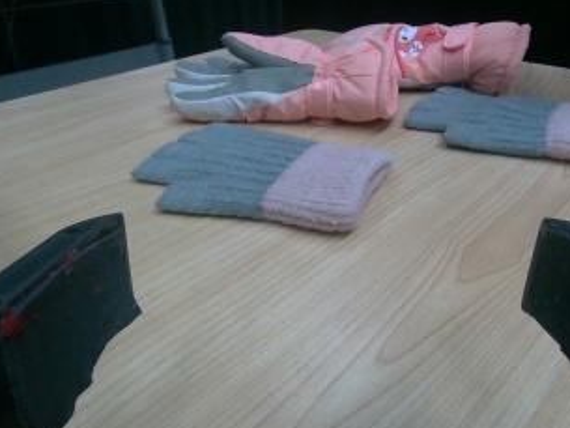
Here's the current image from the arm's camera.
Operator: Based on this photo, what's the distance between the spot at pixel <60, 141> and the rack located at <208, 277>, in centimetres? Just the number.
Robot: rack not found
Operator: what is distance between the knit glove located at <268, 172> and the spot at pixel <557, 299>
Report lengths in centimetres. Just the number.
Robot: 18.4
